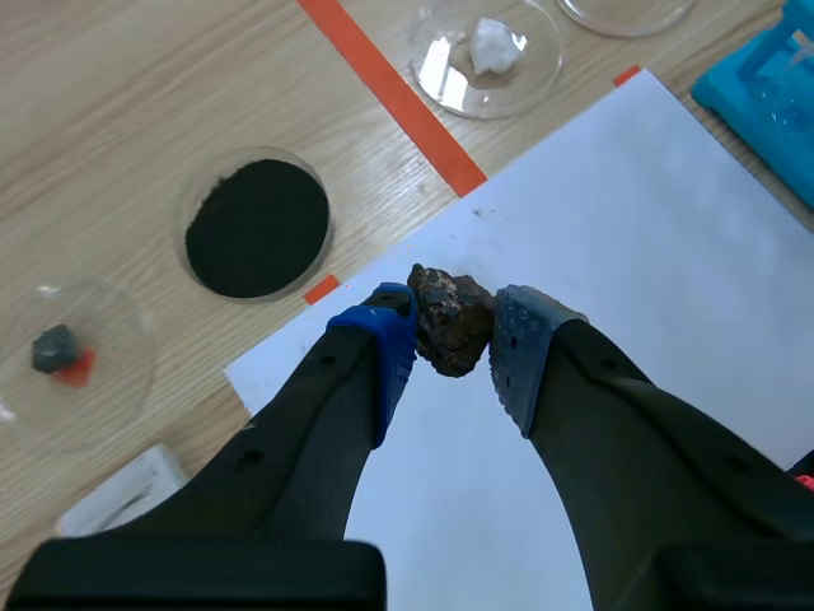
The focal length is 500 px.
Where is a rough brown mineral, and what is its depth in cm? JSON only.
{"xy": [452, 318], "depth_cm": 14.3}
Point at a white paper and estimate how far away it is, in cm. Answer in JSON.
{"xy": [636, 255], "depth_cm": 26.9}
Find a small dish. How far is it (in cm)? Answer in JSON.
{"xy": [115, 369], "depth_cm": 26.7}
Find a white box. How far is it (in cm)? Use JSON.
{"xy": [121, 490], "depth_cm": 23.9}
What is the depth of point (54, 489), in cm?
25.5
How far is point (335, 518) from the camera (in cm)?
10.3
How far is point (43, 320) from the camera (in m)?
0.276
